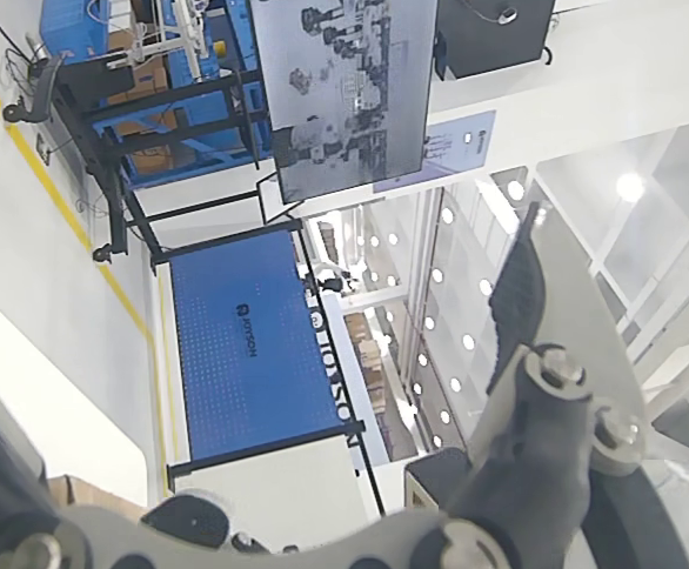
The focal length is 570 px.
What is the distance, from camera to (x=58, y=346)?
2136mm

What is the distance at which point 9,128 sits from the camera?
1.965 meters

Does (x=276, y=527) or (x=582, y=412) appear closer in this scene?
(x=582, y=412)

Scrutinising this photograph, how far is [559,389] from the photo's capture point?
0.086 m

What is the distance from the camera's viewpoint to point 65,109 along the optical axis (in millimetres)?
2255

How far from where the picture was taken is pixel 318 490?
3.246 meters

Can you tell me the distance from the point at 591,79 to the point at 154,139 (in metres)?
2.763

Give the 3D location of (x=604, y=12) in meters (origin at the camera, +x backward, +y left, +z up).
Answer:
(-3.711, -1.734, 1.784)

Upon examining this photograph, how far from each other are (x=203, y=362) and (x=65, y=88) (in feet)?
6.450

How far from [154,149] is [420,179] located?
181.0 centimetres

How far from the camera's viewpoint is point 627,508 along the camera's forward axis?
0.086 metres

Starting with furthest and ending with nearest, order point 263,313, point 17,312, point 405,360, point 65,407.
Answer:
1. point 405,360
2. point 263,313
3. point 17,312
4. point 65,407

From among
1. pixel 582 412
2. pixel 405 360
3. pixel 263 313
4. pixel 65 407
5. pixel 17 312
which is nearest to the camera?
pixel 582 412

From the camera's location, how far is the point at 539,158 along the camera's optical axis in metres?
4.104

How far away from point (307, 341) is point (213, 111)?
156.4 cm

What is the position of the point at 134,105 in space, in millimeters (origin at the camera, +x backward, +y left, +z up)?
(-2469, 981, 833)

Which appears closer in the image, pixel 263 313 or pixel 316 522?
pixel 316 522

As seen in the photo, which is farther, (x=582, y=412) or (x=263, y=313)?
(x=263, y=313)

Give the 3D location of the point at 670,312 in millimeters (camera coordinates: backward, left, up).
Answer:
(-5995, -3141, -242)

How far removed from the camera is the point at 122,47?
2.551 meters

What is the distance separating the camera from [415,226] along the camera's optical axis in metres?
6.395

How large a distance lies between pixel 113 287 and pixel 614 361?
3.118m

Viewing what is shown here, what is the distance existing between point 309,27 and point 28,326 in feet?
5.136
